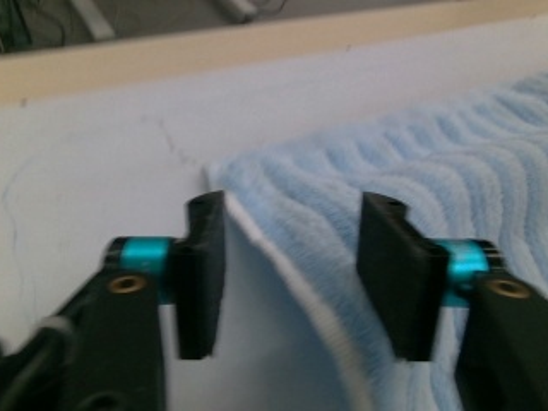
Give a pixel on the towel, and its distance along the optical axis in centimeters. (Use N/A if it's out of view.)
x=442, y=180, 15.5 centimeters
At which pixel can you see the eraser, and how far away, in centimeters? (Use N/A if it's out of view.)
N/A
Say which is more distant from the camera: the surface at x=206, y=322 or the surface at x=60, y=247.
Comparing the surface at x=60, y=247 and the surface at x=206, y=322, the more distant object is the surface at x=60, y=247.
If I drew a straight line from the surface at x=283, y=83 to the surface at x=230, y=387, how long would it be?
The distance separating the surface at x=283, y=83 and the surface at x=230, y=387 is roughly 16.8 centimeters.
